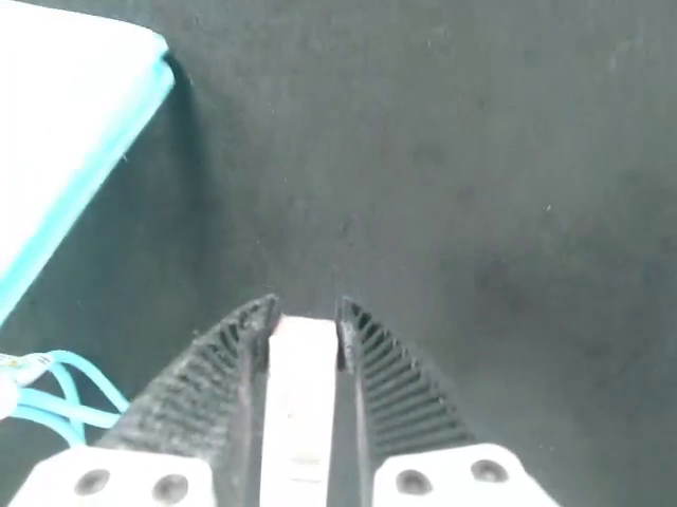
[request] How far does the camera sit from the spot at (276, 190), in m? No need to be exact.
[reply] Approximately 0.25 m.
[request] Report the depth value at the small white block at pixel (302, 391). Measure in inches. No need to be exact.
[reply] Approximately 5 in.
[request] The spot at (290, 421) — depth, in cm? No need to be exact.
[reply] Roughly 13 cm.
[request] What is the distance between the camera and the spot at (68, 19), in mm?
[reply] Its depth is about 252 mm.
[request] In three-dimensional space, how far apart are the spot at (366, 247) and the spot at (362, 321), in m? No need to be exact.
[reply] Looks like 0.13 m.
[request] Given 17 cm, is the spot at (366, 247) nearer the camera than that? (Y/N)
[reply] N
